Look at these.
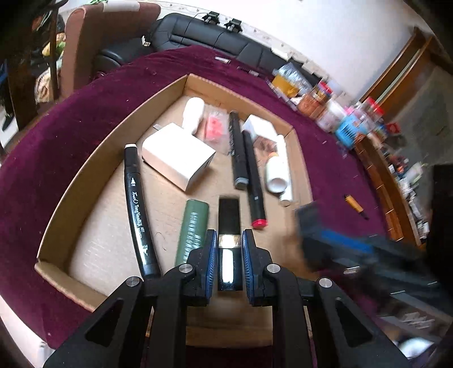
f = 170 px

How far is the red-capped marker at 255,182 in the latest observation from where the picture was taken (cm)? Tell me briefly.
19.0 centimetres, roughly.
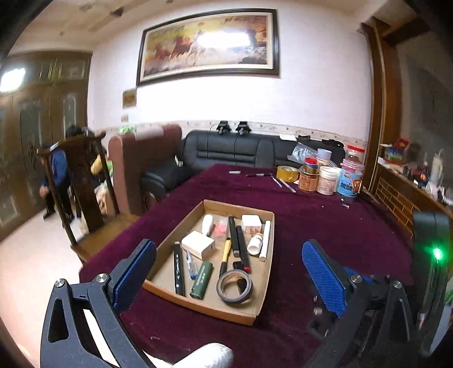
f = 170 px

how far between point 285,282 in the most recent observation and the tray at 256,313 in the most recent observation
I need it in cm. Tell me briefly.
Best guess: 10.3 centimetres.
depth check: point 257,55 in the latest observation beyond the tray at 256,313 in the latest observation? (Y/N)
Y
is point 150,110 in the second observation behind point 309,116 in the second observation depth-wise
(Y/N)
Y
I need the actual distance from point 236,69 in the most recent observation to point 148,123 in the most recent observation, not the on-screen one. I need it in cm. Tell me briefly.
Straight line: 136.6 centimetres.
